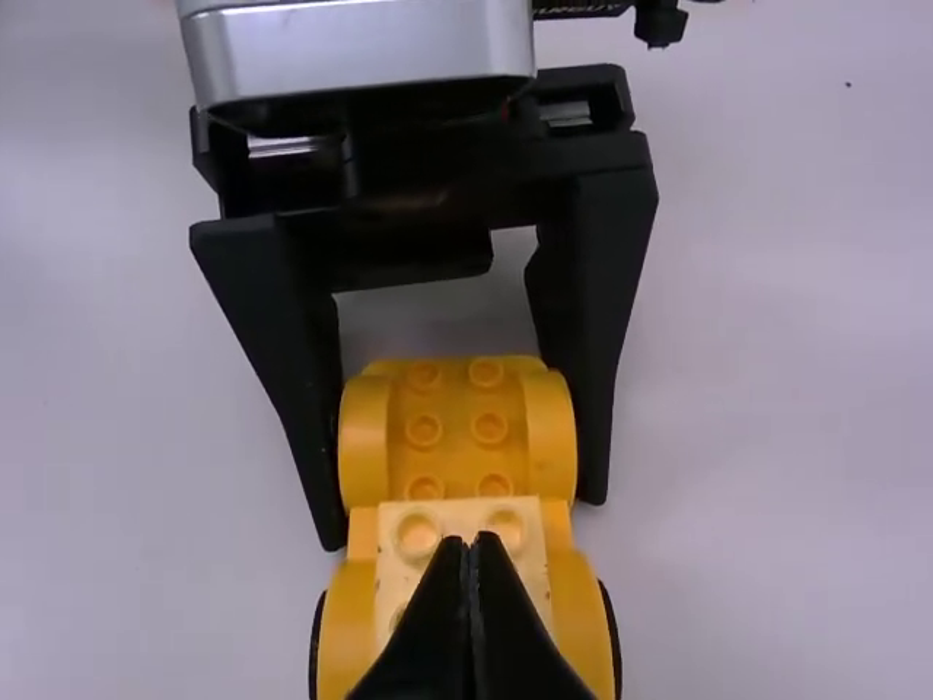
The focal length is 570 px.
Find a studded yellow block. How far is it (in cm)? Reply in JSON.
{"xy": [481, 426], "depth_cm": 14.1}
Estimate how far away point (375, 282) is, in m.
0.166
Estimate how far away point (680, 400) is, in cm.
17.2
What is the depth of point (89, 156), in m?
0.243
